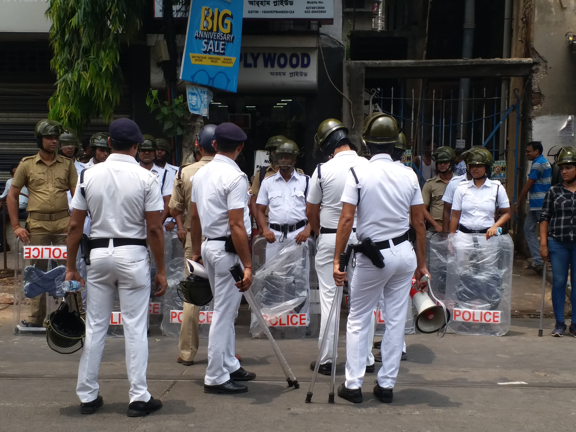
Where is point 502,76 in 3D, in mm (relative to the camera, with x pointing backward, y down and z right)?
(-9969, -2143, 3298)

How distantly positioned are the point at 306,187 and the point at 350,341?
2501mm

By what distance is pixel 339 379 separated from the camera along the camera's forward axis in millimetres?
5199

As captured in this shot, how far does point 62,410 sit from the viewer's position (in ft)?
14.6

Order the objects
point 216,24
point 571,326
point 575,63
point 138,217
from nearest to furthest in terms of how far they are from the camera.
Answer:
1. point 138,217
2. point 571,326
3. point 216,24
4. point 575,63

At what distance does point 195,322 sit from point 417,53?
13.4 metres

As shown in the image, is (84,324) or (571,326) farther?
(571,326)

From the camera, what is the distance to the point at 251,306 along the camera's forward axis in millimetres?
4770

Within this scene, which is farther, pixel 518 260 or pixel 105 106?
pixel 518 260

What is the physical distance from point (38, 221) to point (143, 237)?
2679 mm

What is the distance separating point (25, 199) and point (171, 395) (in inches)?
244

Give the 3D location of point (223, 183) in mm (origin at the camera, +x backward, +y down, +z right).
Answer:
(-4582, -232, -456)

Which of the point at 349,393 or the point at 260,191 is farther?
the point at 260,191

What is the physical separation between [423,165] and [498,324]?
4.99 meters

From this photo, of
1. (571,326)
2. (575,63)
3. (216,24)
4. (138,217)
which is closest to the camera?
(138,217)

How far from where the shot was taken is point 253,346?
6.25m

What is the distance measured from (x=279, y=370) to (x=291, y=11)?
6052 mm

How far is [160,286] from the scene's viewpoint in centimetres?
454

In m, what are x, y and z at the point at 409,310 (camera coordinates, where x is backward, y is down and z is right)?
(-6.57, 0.96, 1.23)

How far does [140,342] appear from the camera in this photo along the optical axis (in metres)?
4.28

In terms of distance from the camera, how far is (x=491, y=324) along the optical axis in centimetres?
672

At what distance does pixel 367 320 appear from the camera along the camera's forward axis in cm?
457

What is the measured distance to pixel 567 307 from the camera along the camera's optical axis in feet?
26.1
